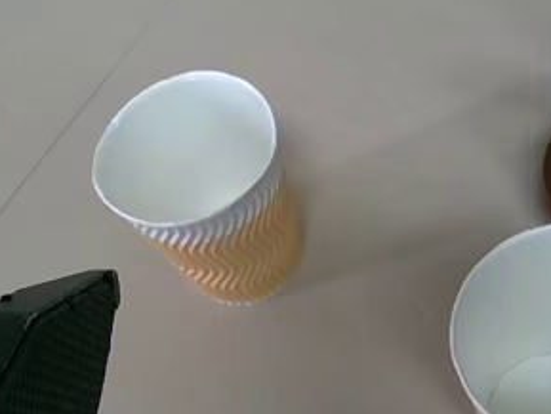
[request] From where the camera stands, is the spot at pixel (471, 289) or the spot at pixel (389, 31) closer?
[reply] spot at pixel (471, 289)
[request] Check whether the spot at pixel (487, 52) lies at a greater depth than the spot at pixel (115, 0). (yes/no)
[reply] no
[request] what's the real distance the spot at pixel (389, 31) to the spot at pixel (428, 147)
[centimetres] Roughly is fine.
[reply] 8
[request] What's the depth to the spot at pixel (428, 147)? [centimetres] Roughly is fine.
[reply] 37
[request] Is the camera more than 70cm away from the spot at pixel (306, 290)? (yes/no)
[reply] no
[request] At what distance from the camera does the spot at pixel (220, 287) appear? [centimetres] Roughly is fine.
[reply] 32
